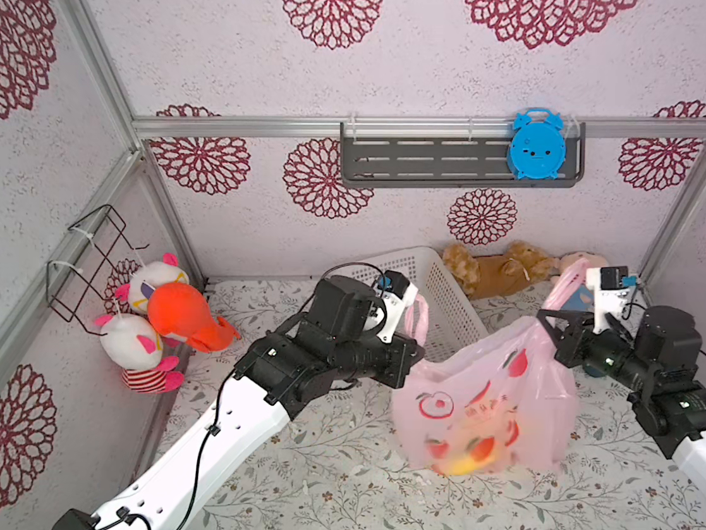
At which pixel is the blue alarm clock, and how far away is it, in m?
(537, 151), 0.916 m
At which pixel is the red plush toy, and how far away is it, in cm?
(186, 312), 88.8 cm
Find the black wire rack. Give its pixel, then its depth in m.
(73, 286), 0.769 m
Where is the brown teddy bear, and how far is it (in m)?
(523, 264), 1.136 m
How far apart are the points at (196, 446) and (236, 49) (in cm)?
74.0
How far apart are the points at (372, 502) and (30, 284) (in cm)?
65.9
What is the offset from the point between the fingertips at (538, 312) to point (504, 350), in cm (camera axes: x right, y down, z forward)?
-5.1, 6.0, 0.8
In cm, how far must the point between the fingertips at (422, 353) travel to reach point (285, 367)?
27.1
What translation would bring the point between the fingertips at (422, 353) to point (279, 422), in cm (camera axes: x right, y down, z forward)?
-15.7, 5.6, -22.4
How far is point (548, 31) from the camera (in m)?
0.833
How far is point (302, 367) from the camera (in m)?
0.478
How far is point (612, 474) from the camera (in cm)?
90.4
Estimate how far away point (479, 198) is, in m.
1.115
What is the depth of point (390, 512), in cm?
85.9
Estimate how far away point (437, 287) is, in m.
1.153
